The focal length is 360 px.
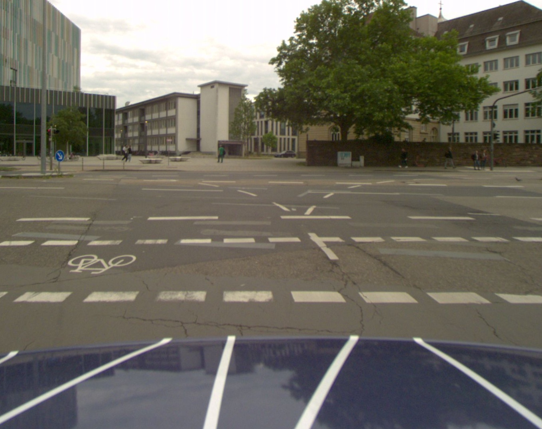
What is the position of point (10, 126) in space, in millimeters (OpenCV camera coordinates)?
(-36857, -12084, 46223)

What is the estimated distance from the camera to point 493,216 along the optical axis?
29.9ft

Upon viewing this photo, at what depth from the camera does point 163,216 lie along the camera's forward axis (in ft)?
28.3

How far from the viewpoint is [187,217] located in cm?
855

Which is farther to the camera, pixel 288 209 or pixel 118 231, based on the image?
pixel 288 209

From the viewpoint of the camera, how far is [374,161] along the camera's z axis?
1343 inches

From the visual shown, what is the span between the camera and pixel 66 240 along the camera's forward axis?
634 cm

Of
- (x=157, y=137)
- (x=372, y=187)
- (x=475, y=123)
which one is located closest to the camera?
(x=372, y=187)

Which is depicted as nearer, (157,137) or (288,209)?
(288,209)

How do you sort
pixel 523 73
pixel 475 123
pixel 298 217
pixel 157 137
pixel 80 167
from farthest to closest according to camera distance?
1. pixel 157 137
2. pixel 475 123
3. pixel 523 73
4. pixel 80 167
5. pixel 298 217

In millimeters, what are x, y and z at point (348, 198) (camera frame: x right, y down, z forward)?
(2346, -567, 11802)

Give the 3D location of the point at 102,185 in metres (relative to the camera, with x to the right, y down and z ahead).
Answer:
(-7.10, -1.17, 14.50)

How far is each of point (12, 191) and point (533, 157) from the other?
42.7 meters

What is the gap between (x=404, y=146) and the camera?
108 feet

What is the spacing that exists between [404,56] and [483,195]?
20.9 m

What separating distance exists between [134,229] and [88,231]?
89 centimetres

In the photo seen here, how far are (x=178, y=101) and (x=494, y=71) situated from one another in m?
47.8

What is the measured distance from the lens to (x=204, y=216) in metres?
8.67

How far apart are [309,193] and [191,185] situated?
5120 millimetres

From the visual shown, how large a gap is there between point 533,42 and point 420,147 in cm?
2717

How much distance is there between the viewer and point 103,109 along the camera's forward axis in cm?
5394

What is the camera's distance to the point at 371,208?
9952 mm
